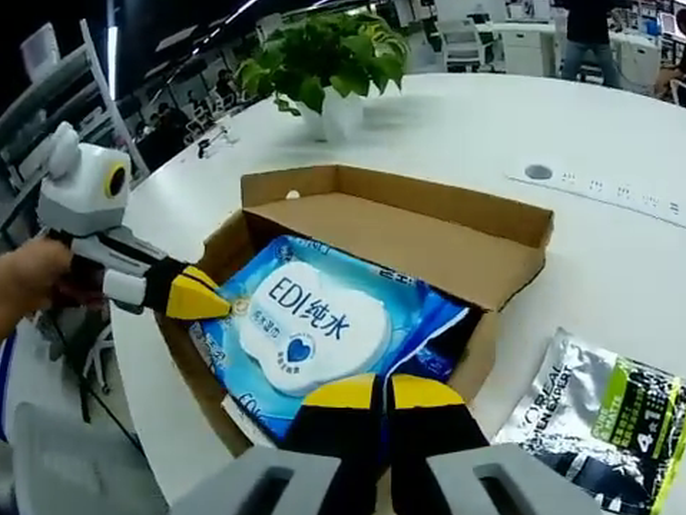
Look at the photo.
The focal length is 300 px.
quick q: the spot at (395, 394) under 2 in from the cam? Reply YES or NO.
NO
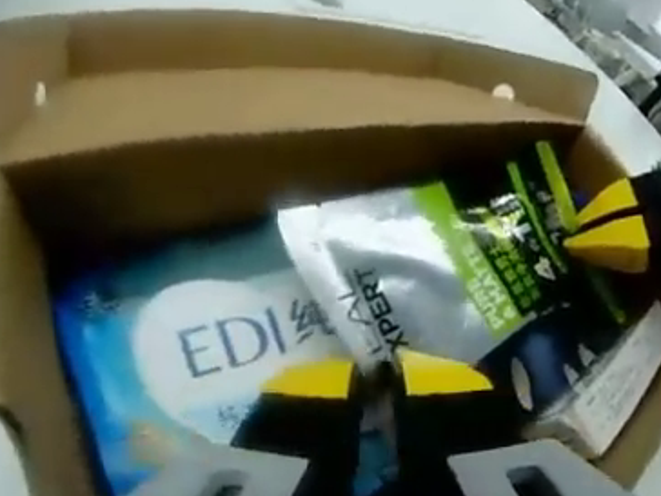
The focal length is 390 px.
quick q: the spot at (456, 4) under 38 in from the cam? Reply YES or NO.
YES
